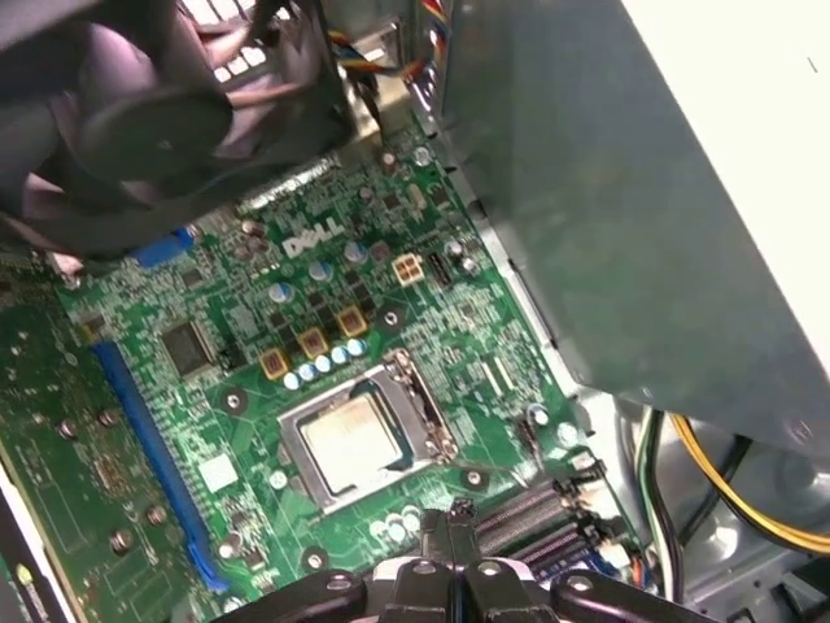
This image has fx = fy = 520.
The metal-framed socket at [391, 391] is roughly 54 millimeters across.
Measured from the camera, the metal-framed socket at [391, 391] is 213 millimeters away.
The straight-line distance between the green motherboard at [235, 391] and the black fan at [131, 117] is 132 millimeters.
